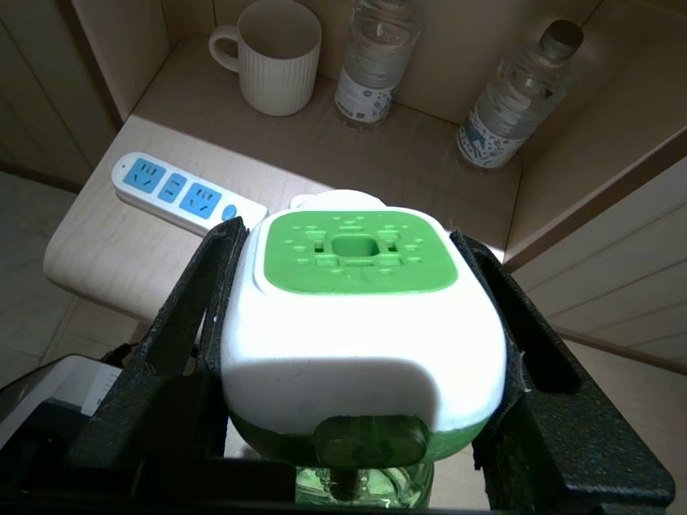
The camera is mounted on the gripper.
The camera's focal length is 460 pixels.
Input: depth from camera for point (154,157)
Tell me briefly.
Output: The camera depth at point (154,157) is 523 millimetres.
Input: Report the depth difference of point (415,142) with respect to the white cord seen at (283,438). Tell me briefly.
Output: I don't see a white cord.
